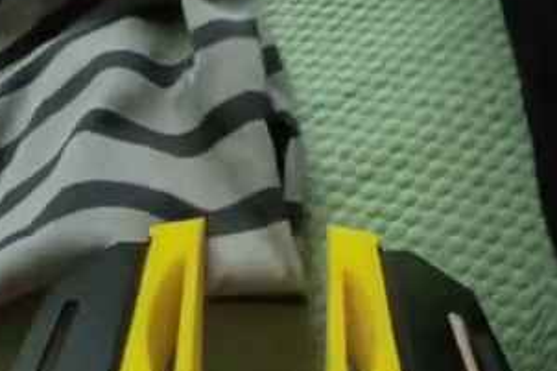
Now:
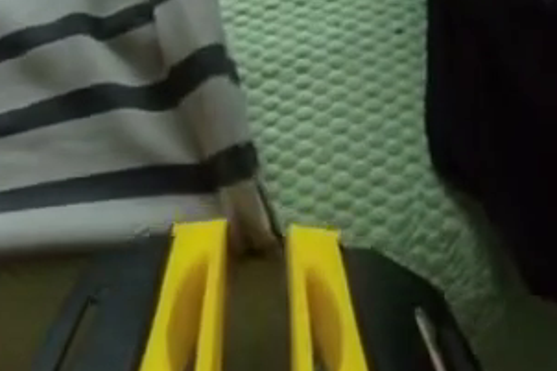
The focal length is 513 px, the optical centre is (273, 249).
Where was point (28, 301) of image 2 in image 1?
out of view
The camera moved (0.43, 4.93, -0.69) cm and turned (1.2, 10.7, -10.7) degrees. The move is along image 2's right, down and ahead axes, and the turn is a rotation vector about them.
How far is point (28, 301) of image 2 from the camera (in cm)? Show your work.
Match in image 1: out of view, so can't triangulate
Depth ≈ 19.2 cm
